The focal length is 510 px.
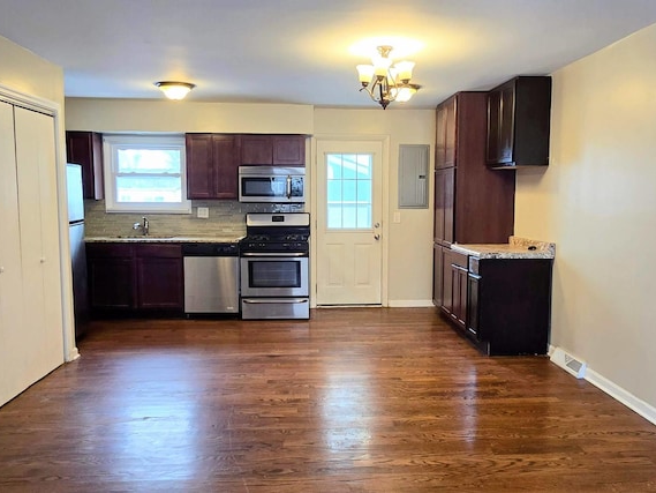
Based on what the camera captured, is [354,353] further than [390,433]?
Yes

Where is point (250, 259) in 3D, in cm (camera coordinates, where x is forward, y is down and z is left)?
(554, 14, 83)

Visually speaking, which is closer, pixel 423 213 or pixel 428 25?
pixel 428 25

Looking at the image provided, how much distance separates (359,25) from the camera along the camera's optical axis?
3046 millimetres

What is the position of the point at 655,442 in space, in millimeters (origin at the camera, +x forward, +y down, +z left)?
(2809, 1088, -1818)

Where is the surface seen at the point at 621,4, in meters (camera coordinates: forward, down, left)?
(2.70, -1.29, -1.57)

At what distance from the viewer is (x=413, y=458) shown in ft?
8.67

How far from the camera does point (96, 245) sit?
18.1ft

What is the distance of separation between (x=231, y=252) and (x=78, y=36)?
106 inches

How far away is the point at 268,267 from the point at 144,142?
2.11 meters

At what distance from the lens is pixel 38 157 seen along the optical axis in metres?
3.80

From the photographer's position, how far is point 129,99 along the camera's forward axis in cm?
565

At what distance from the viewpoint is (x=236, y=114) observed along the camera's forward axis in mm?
5742

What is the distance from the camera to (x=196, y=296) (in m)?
5.60

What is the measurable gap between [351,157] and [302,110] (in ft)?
2.66

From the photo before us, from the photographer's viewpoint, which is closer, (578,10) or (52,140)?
(578,10)

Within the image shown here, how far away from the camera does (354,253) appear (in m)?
6.21

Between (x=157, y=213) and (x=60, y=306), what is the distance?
2.12m

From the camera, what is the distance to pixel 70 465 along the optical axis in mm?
2604

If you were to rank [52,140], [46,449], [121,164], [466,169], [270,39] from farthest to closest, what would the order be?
[121,164] → [466,169] → [52,140] → [270,39] → [46,449]

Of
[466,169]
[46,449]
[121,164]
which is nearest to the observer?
[46,449]

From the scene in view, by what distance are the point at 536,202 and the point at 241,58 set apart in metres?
2.85

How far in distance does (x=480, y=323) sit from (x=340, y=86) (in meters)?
2.51
